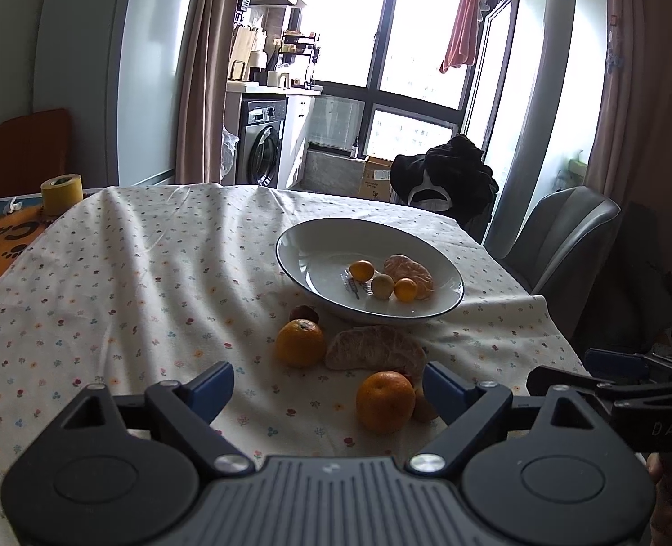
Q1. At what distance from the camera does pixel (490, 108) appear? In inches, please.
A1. 67.9 in

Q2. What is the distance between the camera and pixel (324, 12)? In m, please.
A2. 2.317 m

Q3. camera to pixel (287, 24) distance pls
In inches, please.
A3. 92.6 in

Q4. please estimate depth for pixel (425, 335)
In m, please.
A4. 0.321 m

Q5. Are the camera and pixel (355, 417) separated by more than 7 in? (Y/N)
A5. Y

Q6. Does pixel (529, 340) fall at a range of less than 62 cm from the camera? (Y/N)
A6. Y

